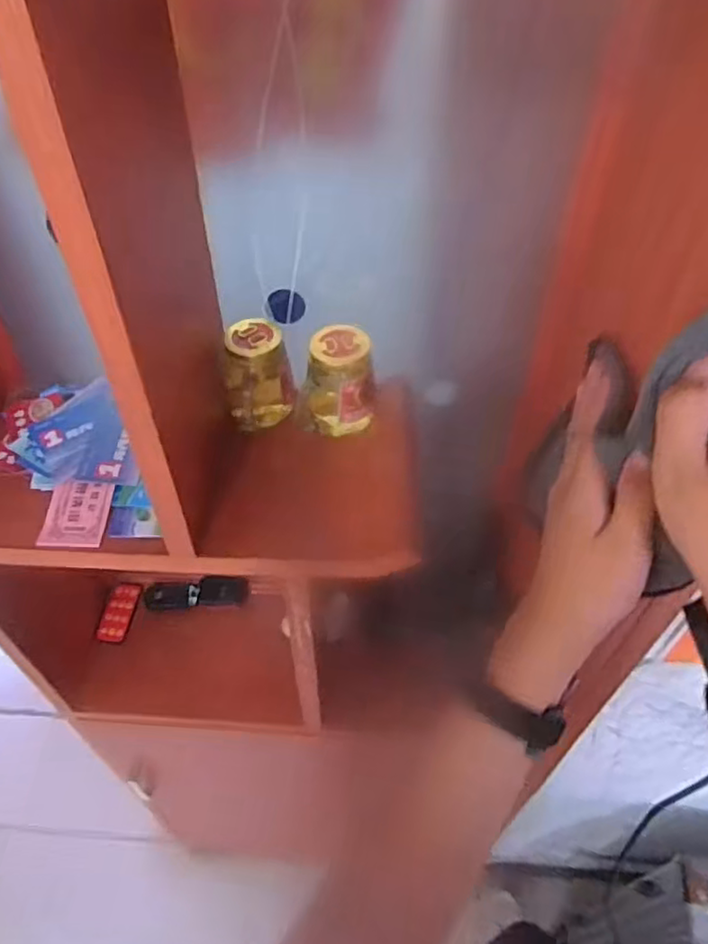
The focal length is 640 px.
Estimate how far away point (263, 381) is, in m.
0.525
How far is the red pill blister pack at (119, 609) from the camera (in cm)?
88.2
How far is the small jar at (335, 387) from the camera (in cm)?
54.3
